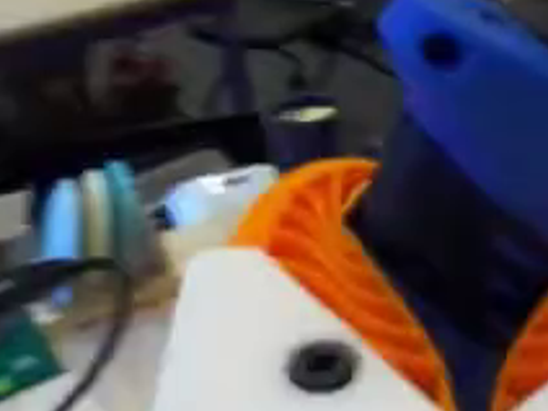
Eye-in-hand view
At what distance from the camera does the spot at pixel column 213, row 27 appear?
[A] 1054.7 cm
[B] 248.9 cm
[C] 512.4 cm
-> [B] 248.9 cm
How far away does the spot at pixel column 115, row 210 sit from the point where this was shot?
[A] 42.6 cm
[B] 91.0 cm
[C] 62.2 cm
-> [B] 91.0 cm
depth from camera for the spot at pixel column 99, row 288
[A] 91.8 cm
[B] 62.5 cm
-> [A] 91.8 cm
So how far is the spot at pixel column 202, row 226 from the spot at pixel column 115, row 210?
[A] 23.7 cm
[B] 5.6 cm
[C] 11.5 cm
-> [C] 11.5 cm
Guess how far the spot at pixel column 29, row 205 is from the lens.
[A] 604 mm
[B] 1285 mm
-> [B] 1285 mm
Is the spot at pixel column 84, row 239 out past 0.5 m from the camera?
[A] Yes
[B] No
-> [A] Yes
